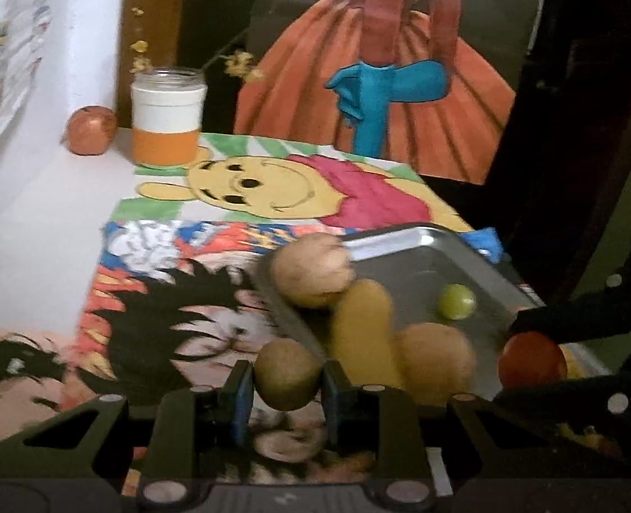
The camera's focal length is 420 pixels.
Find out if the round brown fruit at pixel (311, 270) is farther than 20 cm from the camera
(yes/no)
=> yes
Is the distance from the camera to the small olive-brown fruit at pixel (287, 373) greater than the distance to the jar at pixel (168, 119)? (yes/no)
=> no
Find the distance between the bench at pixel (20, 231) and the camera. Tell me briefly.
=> 28.5 cm or so.
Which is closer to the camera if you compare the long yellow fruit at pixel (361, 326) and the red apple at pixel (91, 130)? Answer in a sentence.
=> It's the long yellow fruit.
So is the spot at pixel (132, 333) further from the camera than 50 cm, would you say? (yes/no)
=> no
